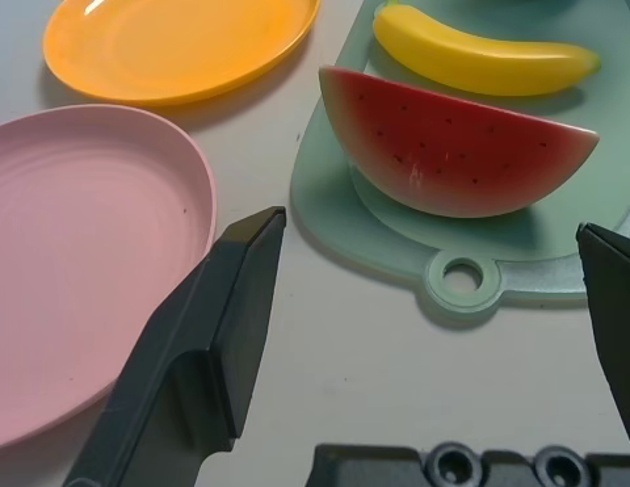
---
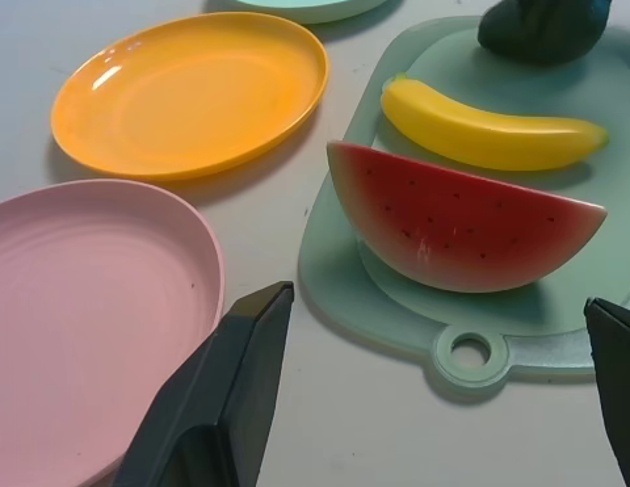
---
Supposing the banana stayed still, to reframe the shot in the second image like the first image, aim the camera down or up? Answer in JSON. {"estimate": "down"}
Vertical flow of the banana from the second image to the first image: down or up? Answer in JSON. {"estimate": "up"}
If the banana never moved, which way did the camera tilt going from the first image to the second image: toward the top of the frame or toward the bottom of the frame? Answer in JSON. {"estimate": "toward the top of the frame"}
